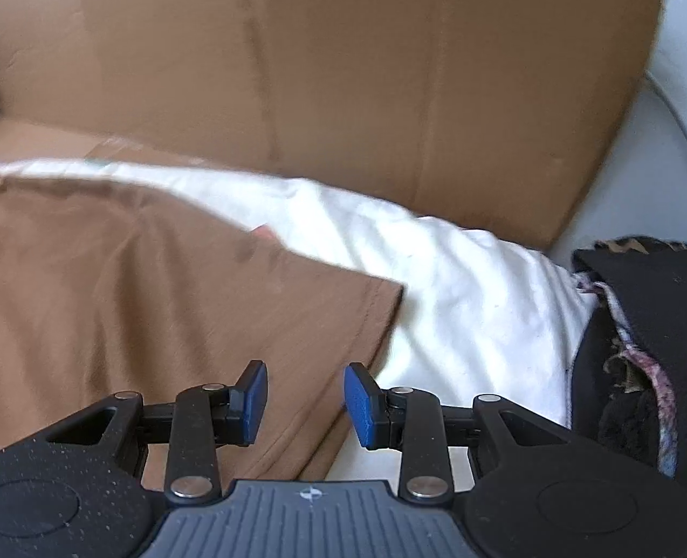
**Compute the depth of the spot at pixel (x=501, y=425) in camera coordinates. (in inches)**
about 3.1 inches

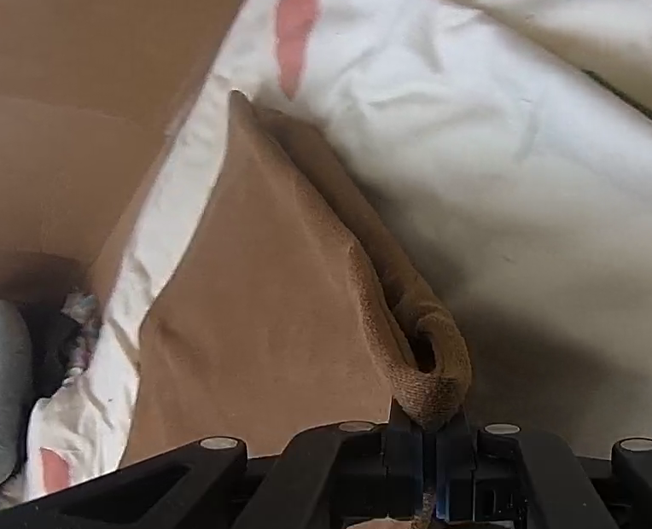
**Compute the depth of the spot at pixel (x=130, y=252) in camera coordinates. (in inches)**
about 22.8 inches

